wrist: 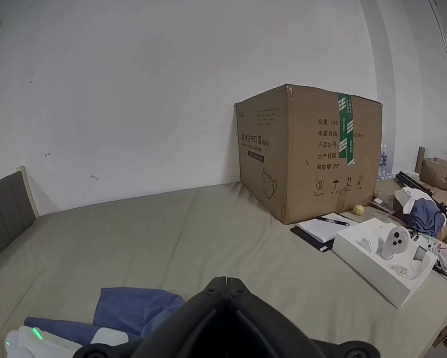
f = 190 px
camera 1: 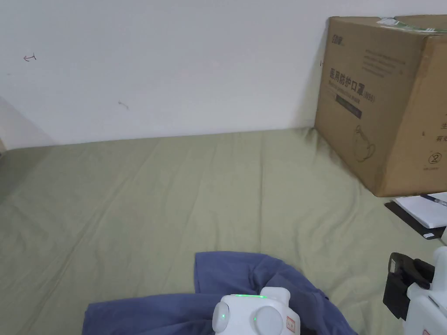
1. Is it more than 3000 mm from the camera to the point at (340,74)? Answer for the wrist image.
No
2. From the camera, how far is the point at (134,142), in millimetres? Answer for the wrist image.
1040
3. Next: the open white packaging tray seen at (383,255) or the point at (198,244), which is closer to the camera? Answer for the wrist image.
open white packaging tray seen at (383,255)
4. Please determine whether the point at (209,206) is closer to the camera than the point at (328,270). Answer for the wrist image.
No
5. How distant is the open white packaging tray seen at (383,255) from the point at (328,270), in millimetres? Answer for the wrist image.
155
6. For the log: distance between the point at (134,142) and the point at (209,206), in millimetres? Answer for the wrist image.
603
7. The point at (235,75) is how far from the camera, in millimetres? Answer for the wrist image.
1072
